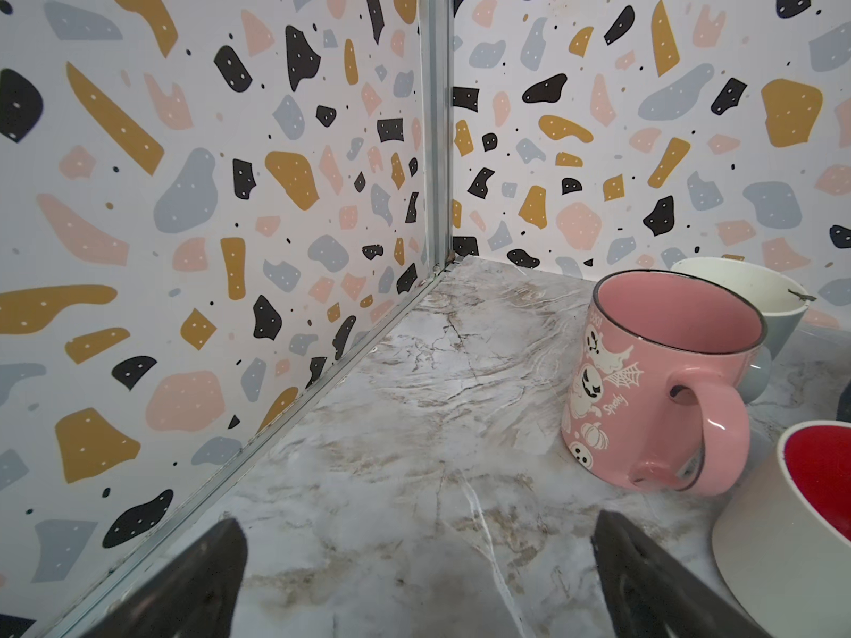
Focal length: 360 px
(1) How far to go forward till I'm level with the pink mug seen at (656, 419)?
a: 10 cm
b: 5 cm
Solution: a: 10 cm
(2) Robot, how far are your fingertips from the handle seen at (723, 410)?
a: 15 cm
b: 27 cm
Solution: a: 15 cm
(3) does the gripper need to shift left to line up with the pink mug
a: Yes
b: No
Solution: b: No
